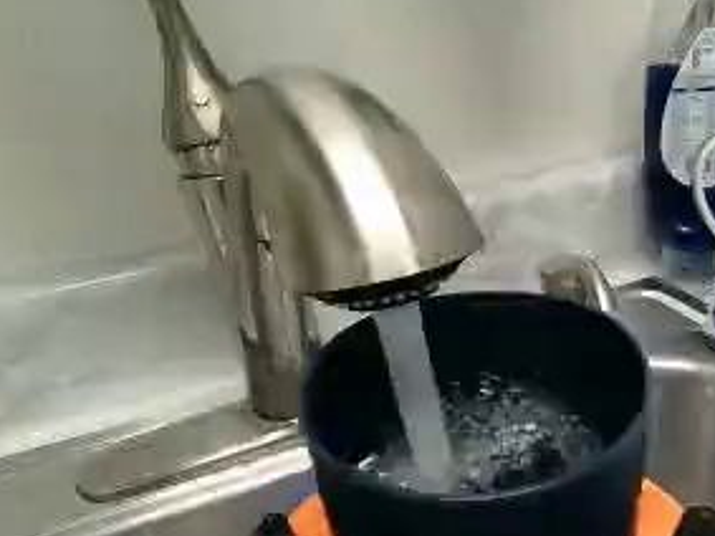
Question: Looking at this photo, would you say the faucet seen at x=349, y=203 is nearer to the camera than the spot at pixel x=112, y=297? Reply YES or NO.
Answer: YES

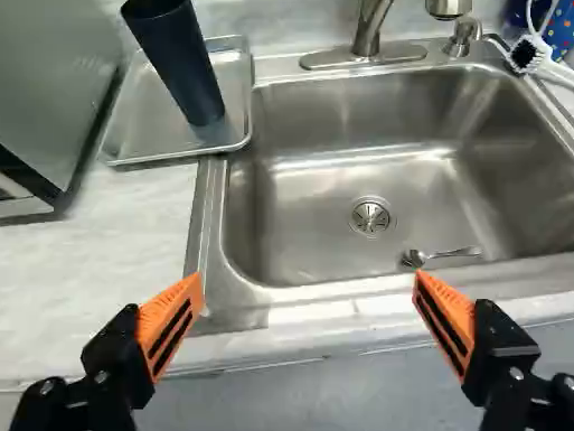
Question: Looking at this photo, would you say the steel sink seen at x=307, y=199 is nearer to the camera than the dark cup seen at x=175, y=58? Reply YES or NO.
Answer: NO

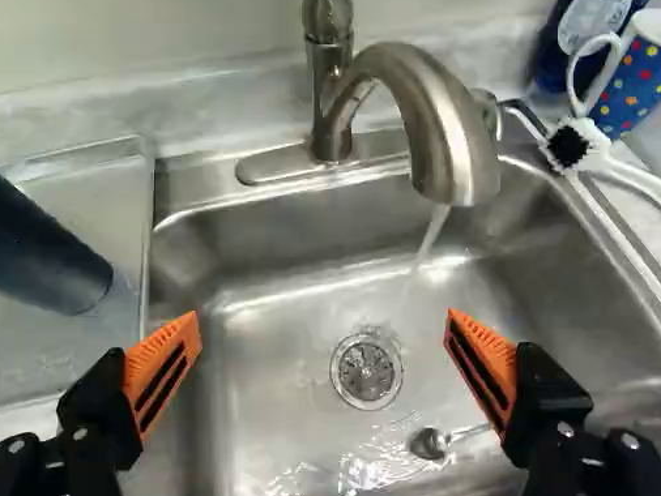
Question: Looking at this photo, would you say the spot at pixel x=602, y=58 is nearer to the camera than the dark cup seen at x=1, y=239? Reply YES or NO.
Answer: NO

